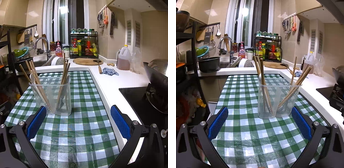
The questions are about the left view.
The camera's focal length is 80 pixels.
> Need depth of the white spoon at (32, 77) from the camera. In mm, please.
244 millimeters
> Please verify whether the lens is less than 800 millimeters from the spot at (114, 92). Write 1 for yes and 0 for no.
1
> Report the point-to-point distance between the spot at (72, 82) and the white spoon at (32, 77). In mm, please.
336 millimeters
